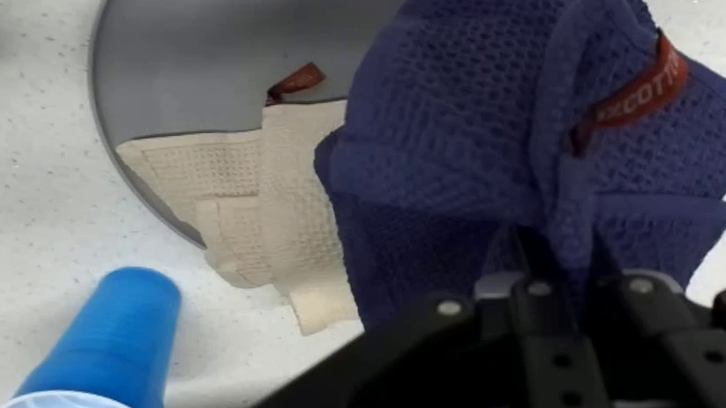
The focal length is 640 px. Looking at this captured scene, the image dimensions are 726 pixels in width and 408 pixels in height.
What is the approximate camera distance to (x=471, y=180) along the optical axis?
154mm

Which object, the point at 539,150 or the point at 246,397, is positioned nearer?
the point at 539,150

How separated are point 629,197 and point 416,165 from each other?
52mm

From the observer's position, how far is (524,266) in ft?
0.441

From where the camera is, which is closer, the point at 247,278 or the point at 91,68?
the point at 91,68

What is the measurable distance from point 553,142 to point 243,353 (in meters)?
0.438

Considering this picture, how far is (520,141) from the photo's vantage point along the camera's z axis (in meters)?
0.152

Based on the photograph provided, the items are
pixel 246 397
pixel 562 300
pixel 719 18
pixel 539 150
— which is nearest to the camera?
pixel 562 300

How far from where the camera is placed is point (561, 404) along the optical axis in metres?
0.084

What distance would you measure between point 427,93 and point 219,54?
0.238m

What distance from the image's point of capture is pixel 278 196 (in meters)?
0.380

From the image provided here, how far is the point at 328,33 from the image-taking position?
0.362m

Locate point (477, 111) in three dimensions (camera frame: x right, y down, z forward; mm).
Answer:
(28, -23, 156)

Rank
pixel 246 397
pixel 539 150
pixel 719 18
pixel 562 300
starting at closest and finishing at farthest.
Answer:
pixel 562 300
pixel 539 150
pixel 719 18
pixel 246 397

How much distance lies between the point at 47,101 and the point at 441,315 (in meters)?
0.351

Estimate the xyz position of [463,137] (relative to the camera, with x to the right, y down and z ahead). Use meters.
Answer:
(0.025, -0.016, 0.155)

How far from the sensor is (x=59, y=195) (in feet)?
1.434

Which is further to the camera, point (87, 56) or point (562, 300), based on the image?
point (87, 56)

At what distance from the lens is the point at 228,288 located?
0.490 m

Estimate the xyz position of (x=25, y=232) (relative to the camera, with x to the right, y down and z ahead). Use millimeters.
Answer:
(-221, 18, 456)

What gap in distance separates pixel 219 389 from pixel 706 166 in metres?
0.488

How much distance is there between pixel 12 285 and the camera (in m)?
0.486
